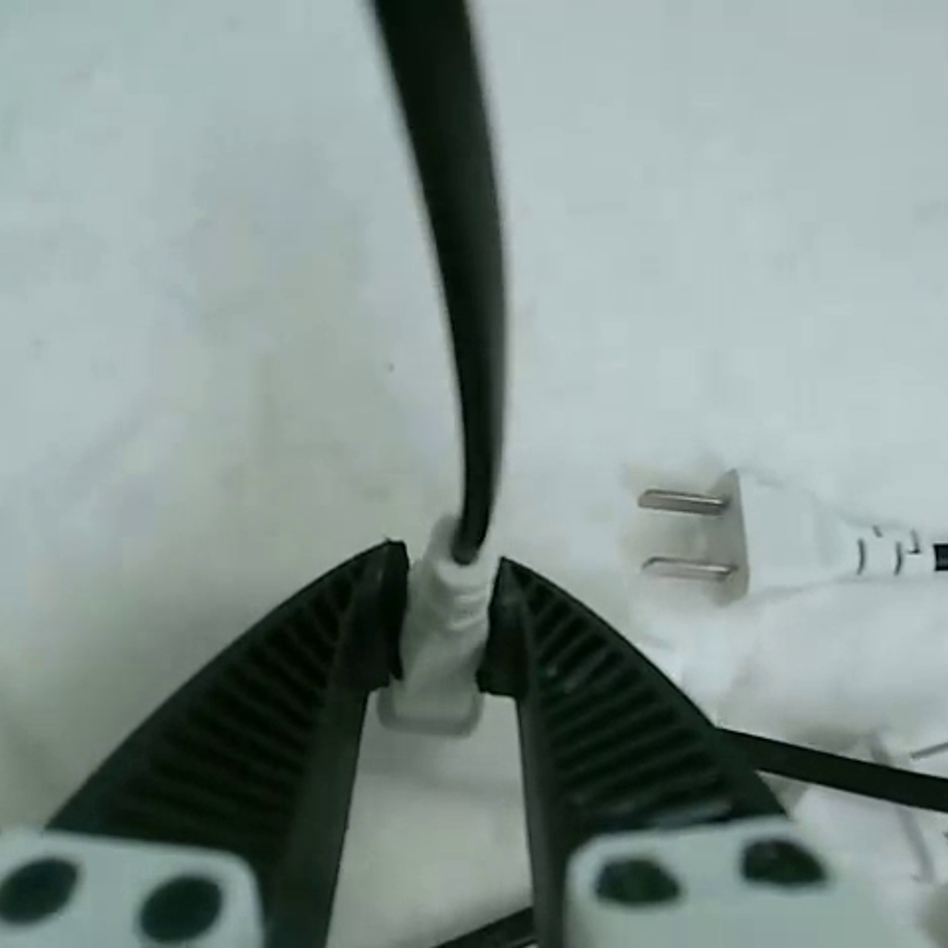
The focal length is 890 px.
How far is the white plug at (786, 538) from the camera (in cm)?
16.4
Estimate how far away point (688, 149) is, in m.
0.19
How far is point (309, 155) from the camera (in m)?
0.19
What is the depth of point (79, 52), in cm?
20.2
